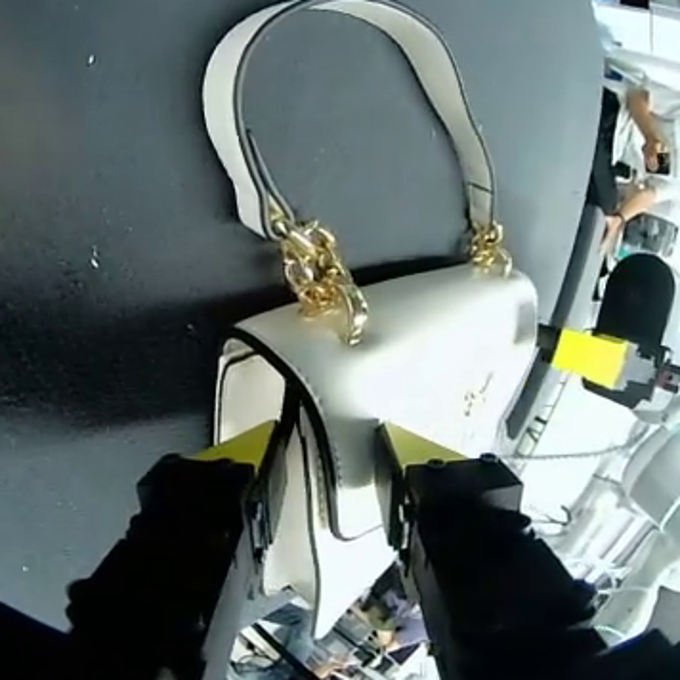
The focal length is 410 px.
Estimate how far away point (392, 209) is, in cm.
17.2
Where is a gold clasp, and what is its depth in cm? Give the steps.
Position in the image: (316, 274)
Edge pixels: (290, 218), (353, 344)
Apparent span = sqrt((353 - 290)^2 + (344 - 218)^2) = 141 px
Real span ≈ 4.3 cm
Depth = focal length * real span / apparent span = 410 * 4.3 / 141 = 12.5 cm
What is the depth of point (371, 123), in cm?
14.4
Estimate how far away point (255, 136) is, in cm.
11.0
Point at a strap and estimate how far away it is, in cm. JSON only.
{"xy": [417, 39], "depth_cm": 13.4}
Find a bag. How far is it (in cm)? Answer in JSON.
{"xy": [426, 354], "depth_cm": 14.2}
